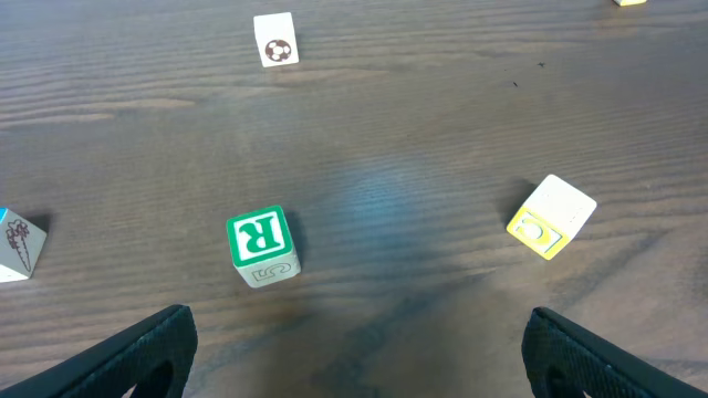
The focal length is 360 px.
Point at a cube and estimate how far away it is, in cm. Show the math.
Location: (23, 238)
Opposite edges: (23, 218), (23, 279)
Size in pixels = 279 - 218 = 61 px
Real size ≈ 3.4 cm
Distance = focal length × real size / size in pixels = 360 × 3.4 / 61 = 20.1 cm
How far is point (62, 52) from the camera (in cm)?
31.9
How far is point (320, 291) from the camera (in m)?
0.20
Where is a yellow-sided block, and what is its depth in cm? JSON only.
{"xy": [542, 237], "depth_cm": 19.8}
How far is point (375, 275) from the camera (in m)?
0.20
